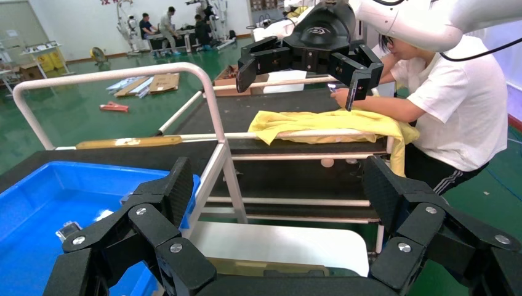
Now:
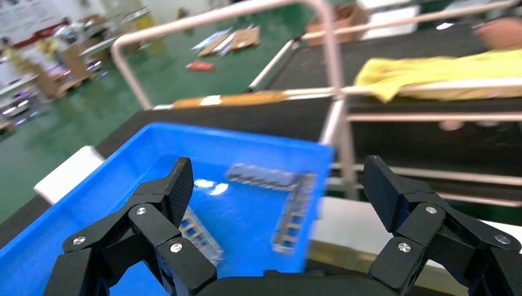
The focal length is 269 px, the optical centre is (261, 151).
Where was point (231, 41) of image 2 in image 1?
[150, 84]
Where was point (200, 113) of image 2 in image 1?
[103, 153]
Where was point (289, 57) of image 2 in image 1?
[198, 105]
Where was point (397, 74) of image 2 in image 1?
[278, 124]
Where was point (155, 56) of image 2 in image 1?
[61, 93]
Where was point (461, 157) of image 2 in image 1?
[333, 188]
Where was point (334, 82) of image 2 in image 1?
[216, 130]
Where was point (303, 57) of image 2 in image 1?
hidden
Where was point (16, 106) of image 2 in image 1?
out of view
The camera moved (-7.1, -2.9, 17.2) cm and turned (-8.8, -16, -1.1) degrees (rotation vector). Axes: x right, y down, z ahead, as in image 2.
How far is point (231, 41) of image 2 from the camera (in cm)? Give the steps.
In image 1: (150, 84)
Lens distortion: small
Without the rotation = (150, 84) rotated by (8.8, 16, 1.1) degrees = (229, 43)
Parallax in x = 229 - 231 = -2 px, too small to triangulate
Depth ~ 516.9 cm
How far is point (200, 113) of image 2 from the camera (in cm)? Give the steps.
In image 1: (103, 153)
Lens distortion: small
Without the rotation = (103, 153) rotated by (8.8, 16, 1.1) degrees = (191, 111)
Parallax in x = 191 - 200 = -9 px, too small to triangulate
Depth ~ 75.6 cm
